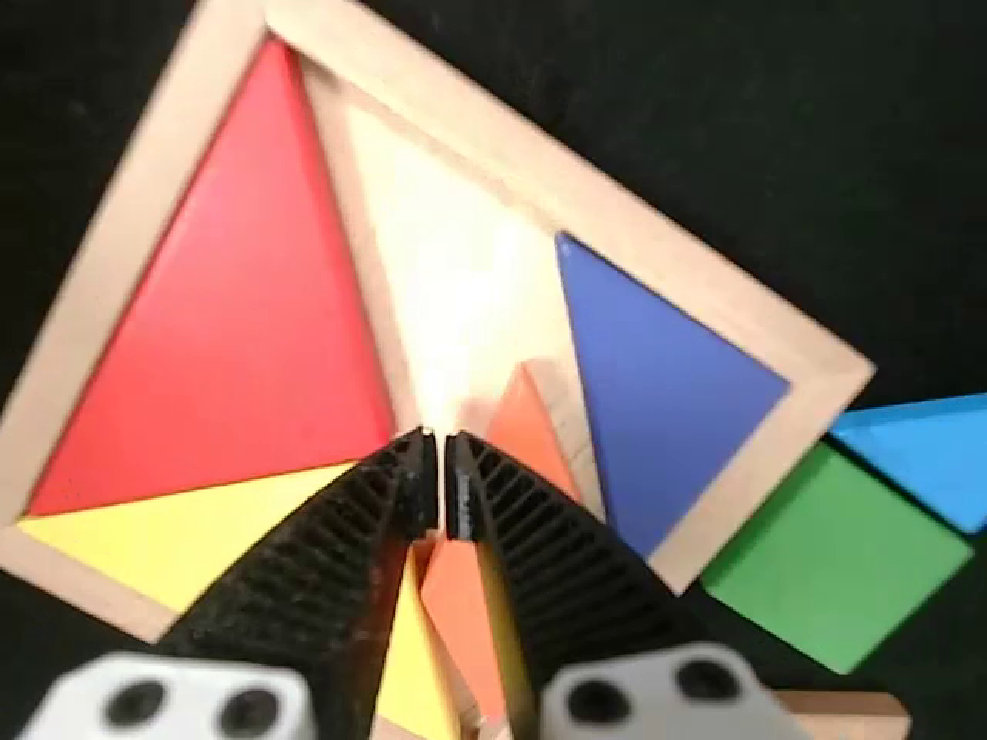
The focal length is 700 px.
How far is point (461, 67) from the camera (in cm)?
11.5
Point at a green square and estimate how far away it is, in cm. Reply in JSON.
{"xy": [825, 557], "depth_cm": 13.6}
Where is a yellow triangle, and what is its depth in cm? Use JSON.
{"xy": [171, 532], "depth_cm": 13.6}
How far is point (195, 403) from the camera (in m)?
0.128
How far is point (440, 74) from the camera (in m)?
0.112
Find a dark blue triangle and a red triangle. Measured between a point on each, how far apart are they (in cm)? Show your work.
Dark blue triangle: pixel (656, 387), depth: about 12.6 cm
Red triangle: pixel (233, 341), depth: about 12.4 cm
Difference in the image plane: about 7.6 cm
Depth difference = 12.6 - 12.4 = 0.2 cm
Straight-line distance = sqrt(difference in the image plane^2 + depth difference^2) = sqrt(7.6^2 + 0.2^2) = 7.6 cm
